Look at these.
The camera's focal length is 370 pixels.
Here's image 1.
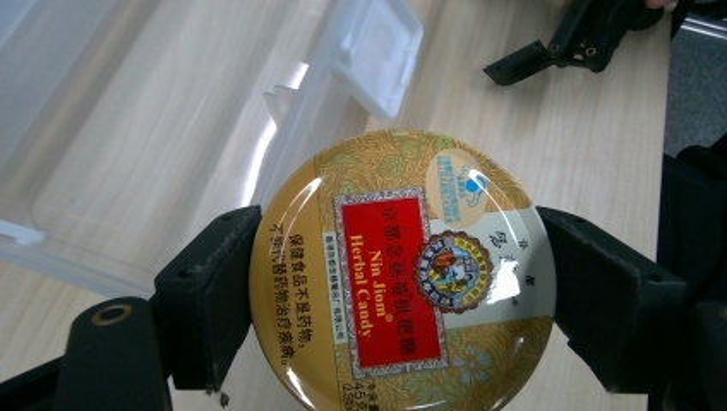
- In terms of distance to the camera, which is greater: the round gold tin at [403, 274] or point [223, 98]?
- Looks like point [223, 98].
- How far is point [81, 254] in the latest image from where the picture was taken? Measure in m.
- Maybe 0.236 m.
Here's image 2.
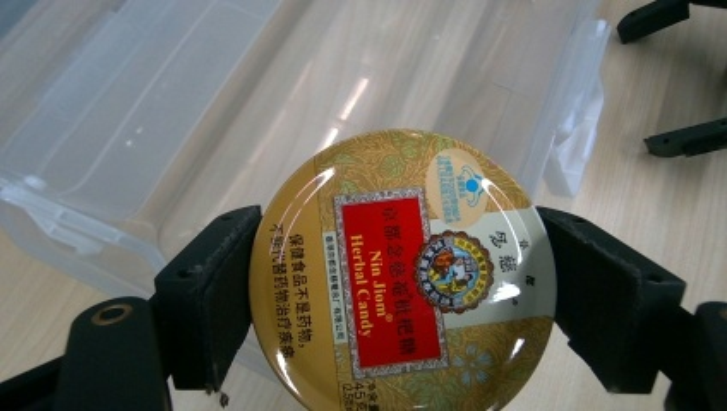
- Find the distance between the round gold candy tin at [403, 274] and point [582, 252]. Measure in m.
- Looks like 0.039 m.
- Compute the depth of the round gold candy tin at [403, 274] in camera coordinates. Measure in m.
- Around 0.081 m.
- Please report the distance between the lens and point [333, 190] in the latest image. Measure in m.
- Roughly 0.083 m.
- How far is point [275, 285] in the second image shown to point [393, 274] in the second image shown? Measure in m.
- The distance is about 0.026 m.
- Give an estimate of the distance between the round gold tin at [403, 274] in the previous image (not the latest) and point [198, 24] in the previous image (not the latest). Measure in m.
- 0.300 m
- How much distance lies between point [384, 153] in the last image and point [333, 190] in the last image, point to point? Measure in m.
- About 0.015 m, straight-line.
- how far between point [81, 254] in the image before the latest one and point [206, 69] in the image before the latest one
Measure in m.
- It's about 0.155 m.
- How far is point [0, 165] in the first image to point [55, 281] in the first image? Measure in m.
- Looks like 0.097 m.
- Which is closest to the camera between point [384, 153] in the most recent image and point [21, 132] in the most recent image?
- That would be point [384, 153] in the most recent image.
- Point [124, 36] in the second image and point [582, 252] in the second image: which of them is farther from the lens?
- It would be point [124, 36] in the second image.
